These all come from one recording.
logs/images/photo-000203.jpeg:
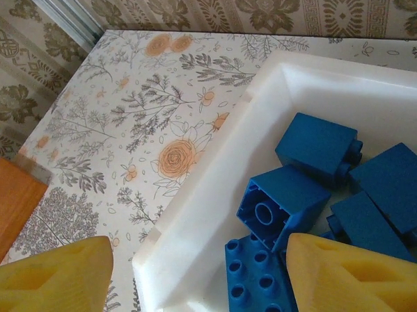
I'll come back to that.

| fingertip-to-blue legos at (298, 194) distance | 7.8 cm |
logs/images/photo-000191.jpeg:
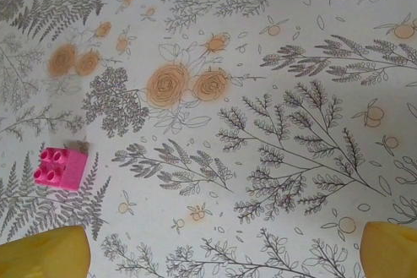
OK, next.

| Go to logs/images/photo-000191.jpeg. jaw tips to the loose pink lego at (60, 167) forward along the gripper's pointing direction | 15.5 cm |
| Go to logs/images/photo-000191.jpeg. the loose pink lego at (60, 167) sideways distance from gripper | Left by 13.1 cm |
